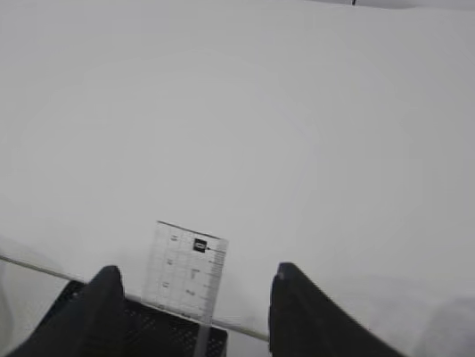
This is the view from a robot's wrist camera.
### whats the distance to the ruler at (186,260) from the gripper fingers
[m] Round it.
~0.04 m.

